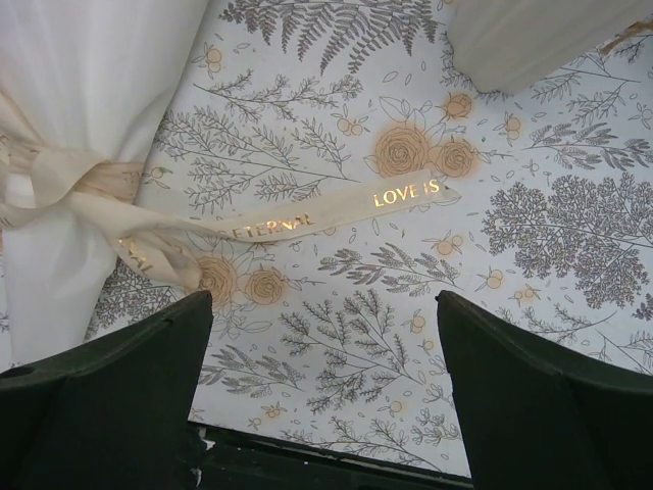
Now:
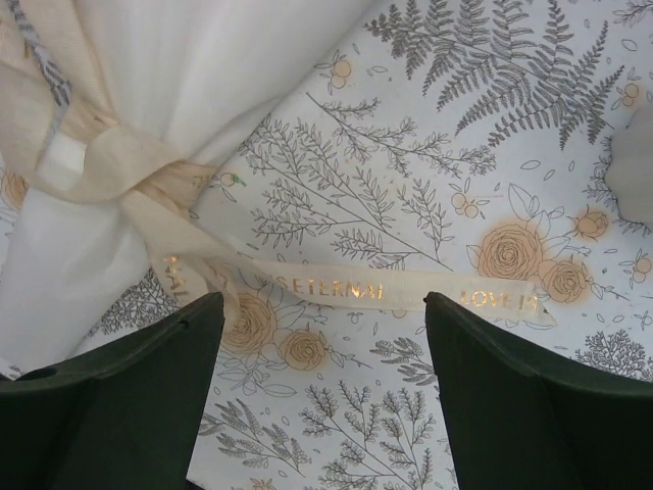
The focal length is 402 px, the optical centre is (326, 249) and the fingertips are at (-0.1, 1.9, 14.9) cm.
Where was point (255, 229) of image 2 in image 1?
[192, 203]
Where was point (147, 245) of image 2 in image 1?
[105, 235]
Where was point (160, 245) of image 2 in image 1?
[112, 230]
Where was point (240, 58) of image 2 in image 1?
[119, 69]
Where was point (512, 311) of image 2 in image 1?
[421, 198]
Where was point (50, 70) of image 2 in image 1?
out of view
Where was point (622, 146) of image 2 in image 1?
[456, 32]
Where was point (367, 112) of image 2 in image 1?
[246, 82]
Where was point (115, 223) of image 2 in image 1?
[74, 225]
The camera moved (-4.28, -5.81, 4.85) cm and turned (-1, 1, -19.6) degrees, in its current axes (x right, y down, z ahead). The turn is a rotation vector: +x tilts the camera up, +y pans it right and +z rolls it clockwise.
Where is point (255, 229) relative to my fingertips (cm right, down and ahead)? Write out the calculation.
In image 1: (192, 203)
Lens distortion: small
Without the rotation = (192, 203) rotated by (1, -1, 19.6) degrees = (209, 152)
Parallax in y = 152 - 229 = -77 px
Pixels from centre = 152 - 249 = -97 px
Depth = (focal length * move down - pixels from centre * move ahead) / parallax = (402 * (-5.81) - (-97) * 4.85) / (-77) = (-2335.62 - (-470.45)) / (-77) = -1865.17 / (-77) = 24.2 cm
Right of the camera = (x - centre x) * depth / focal length = (255 - 326) * 24.2 / 402 = -4.3 cm
Down from the camera = (y - centre y) * depth / focal length = (229 - 249) * 24.2 / 402 = -1.2 cm
Offset = (right, down, depth) - fingertips = (-4.3, -1.2, 24.2) - (-0.1, 1.9, 14.9) = (-4.2, -3.1, 9.3) cm
Between the fingers? no
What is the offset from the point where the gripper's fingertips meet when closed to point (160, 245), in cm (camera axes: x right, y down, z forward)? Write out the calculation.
In image 1: (112, 230)
Lens distortion: small
Without the rotation = (112, 230) rotated by (1, -1, 19.6) degrees = (123, 150)
Parallax in y = 150 - 245 = -95 px
Pixels from centre = 150 - 249 = -99 px
Depth = (focal length * move down - pixels from centre * move ahead) / parallax = (402 * (-5.81) - (-99) * 4.85) / (-95) = (-2335.62 - (-480.15)) / (-95) = -1855.47 / (-95) = 19.5 cm
Right of the camera = (x - centre x) * depth / focal length = (160 - 326) * 19.5 / 402 = -8.1 cm
Down from the camera = (y - centre y) * depth / focal length = (245 - 249) * 19.5 / 402 = -0.2 cm
Offset = (right, down, depth) - fingertips = (-8.1, -0.2, 19.5) - (-0.1, 1.9, 14.9) = (-8.0, -2.1, 4.6) cm
Between the fingers? no
